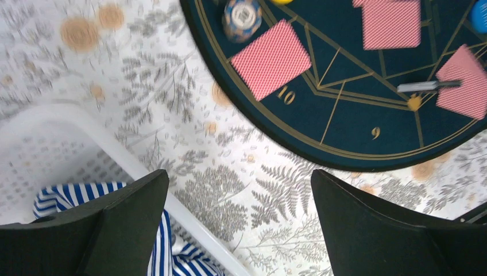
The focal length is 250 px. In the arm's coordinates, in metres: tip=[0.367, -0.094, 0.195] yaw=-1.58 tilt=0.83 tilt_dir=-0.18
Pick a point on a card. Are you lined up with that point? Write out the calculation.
Card: at (273, 60)
Going straight down, the gripper lands at: (218, 147)
Offset right in the image: about 0.070 m
Offset up in the image: about 0.114 m
Image right, in the arm's axes = (cos(yaw), sin(yaw)) = (cos(-1.58), sin(-1.58)) = (-0.009, -1.000)
Image up, in the arm's axes = (-sin(yaw), cos(yaw)) = (1.000, -0.009)
Move = offset right * image right + offset up * image up = 0.070 * (-0.009, -1.000) + 0.114 * (1.000, -0.009) = (0.113, -0.071) m
Target = tip + move = (0.367, -0.094) + (0.113, -0.071) = (0.480, -0.165) m
Length of the move = sqrt(0.113^2 + (-0.071)^2) = 0.133 m
Lined up (within 0.02 m)? 0.133 >= 0.02, so no
